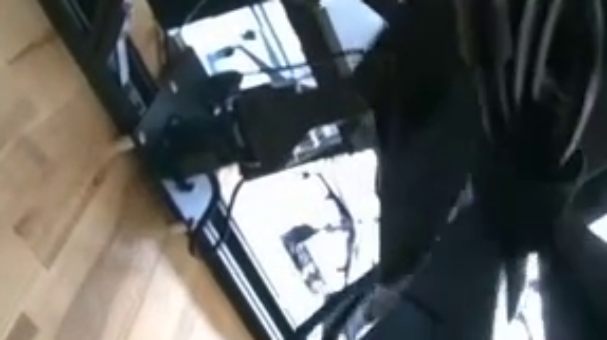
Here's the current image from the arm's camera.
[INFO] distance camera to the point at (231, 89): 79.6 centimetres
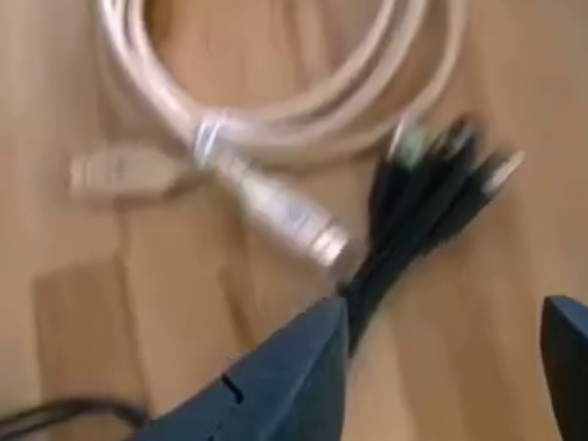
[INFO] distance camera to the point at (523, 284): 20.7 centimetres
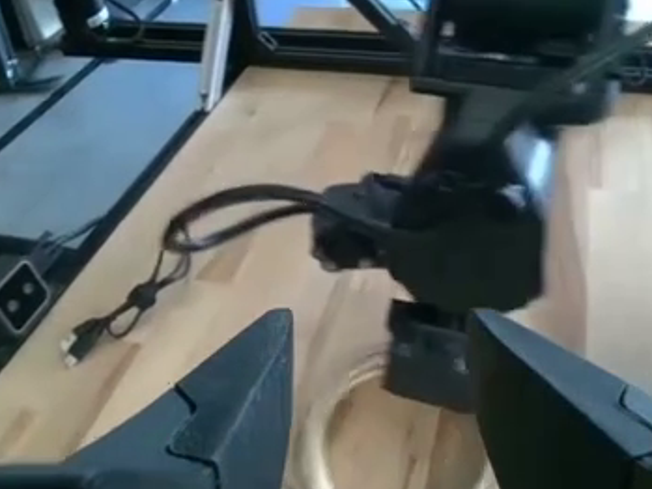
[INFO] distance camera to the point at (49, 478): 3.5 centimetres
